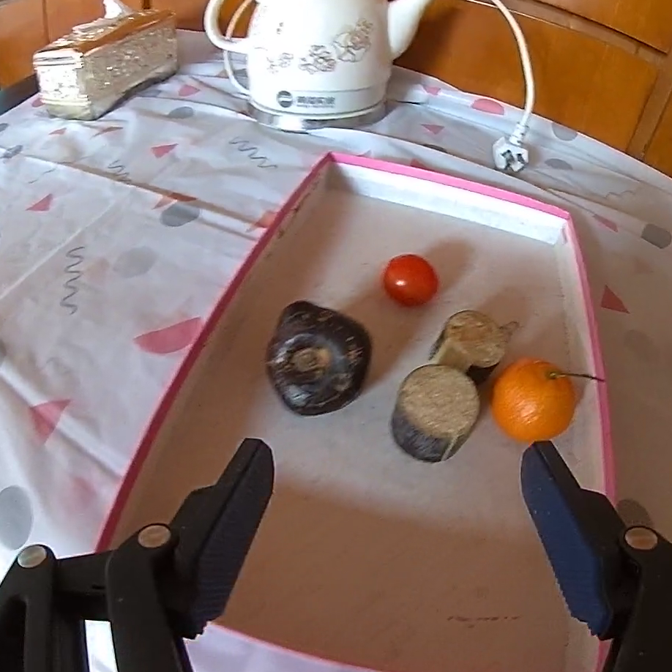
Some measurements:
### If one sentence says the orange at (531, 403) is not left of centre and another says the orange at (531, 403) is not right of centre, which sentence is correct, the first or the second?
The first

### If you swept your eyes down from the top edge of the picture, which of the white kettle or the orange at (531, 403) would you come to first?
The white kettle

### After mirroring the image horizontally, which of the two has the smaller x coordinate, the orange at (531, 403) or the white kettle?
The orange

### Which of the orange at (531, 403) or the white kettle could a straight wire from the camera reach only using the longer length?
The white kettle

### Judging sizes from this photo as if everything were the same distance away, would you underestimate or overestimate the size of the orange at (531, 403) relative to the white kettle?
Overestimate

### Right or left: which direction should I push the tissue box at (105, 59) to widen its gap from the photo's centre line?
Left

